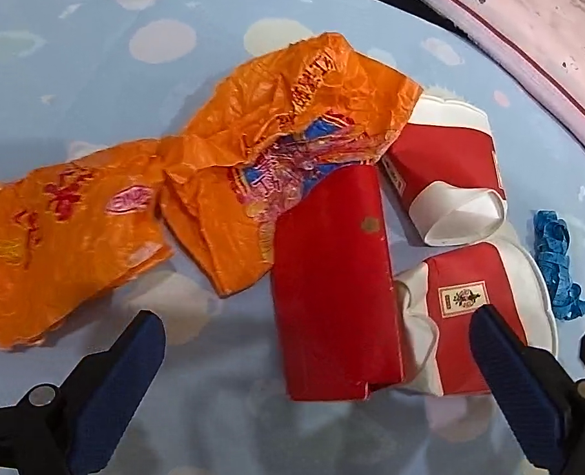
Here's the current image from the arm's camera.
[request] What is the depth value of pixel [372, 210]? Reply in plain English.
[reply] That's 15.9 centimetres.
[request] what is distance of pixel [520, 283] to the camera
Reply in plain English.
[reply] Approximately 17.8 centimetres.
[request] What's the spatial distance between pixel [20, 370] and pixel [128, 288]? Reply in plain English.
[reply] It's about 6.9 centimetres.
